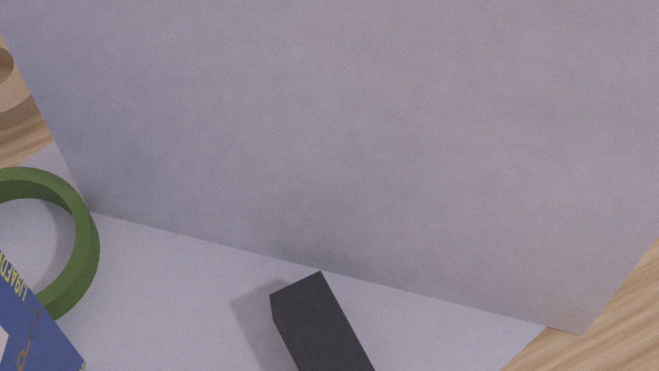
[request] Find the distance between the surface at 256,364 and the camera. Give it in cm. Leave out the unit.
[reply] 53.0
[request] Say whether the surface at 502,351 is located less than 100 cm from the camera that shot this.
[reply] Yes.
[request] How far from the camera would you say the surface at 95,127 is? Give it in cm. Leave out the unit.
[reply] 47.0
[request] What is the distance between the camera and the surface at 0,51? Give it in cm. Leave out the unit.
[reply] 61.1
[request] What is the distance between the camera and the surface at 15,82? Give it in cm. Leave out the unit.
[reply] 59.4
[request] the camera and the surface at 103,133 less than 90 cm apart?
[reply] Yes.
